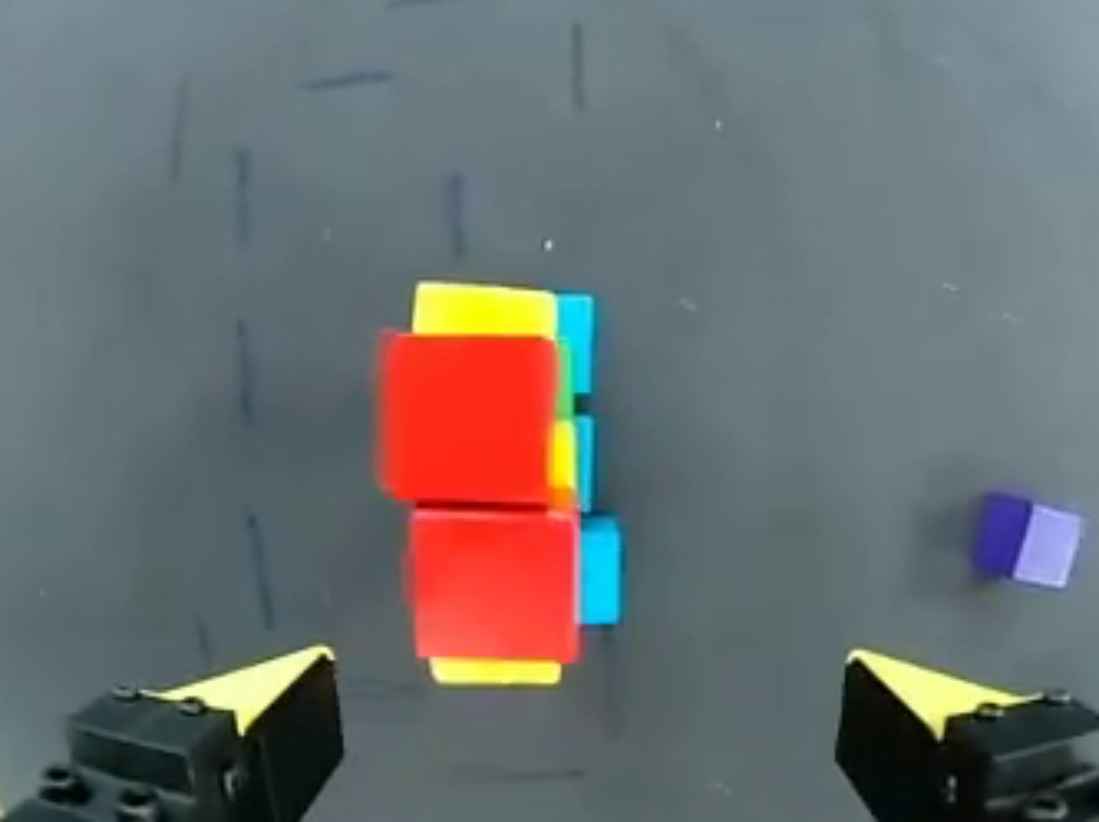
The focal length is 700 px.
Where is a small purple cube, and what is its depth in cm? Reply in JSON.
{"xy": [1028, 543], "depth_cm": 21.5}
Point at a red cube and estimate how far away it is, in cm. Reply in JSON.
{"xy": [493, 572], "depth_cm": 12.1}
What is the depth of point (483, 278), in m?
0.237
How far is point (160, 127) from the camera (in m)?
0.230
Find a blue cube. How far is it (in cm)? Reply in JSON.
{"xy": [602, 533], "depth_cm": 21.5}
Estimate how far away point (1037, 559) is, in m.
0.216
